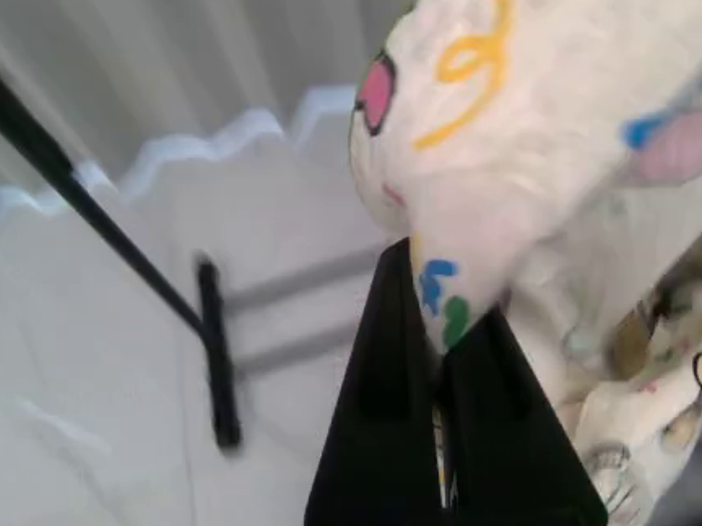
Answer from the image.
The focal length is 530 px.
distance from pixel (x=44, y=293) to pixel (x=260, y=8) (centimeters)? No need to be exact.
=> 75 cm
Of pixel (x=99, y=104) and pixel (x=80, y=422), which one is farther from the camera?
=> pixel (x=99, y=104)
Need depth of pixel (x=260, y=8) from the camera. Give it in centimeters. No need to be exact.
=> 113 cm
